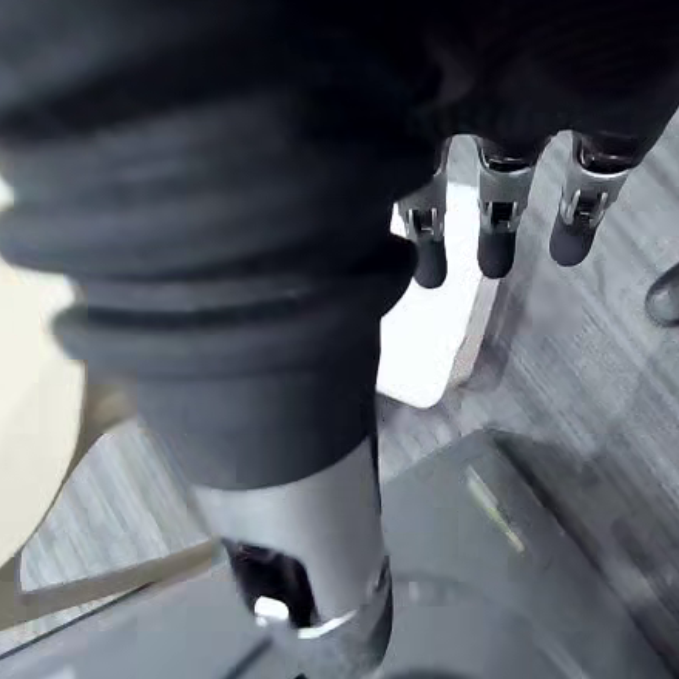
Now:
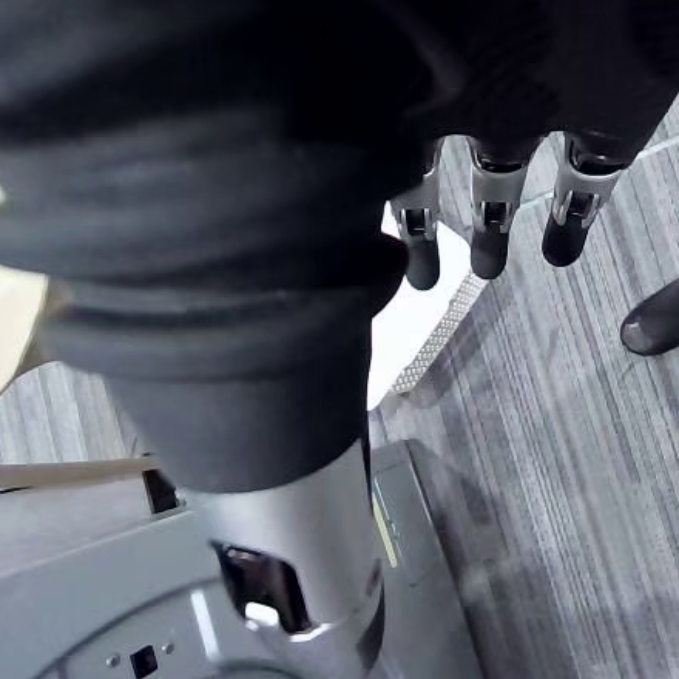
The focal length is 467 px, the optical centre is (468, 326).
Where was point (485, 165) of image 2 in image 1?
on the gripper
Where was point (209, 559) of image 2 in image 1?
hidden
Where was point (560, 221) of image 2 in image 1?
on the gripper
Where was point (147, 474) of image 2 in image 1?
hidden
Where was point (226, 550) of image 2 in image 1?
on the gripper
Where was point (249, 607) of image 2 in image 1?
on the gripper
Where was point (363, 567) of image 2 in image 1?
on the gripper
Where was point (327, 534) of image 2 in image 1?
on the gripper
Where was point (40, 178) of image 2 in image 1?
on the gripper
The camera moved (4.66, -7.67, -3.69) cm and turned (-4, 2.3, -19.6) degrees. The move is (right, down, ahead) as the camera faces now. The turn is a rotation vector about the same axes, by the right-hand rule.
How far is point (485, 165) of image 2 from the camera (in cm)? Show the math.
Match in image 1: it moves with the camera, so can't triangulate
Depth by eye ≈ 14.0 cm
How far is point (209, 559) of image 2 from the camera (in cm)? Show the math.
Match in image 1: hidden, so can't triangulate
Depth by eye ≈ 36.9 cm
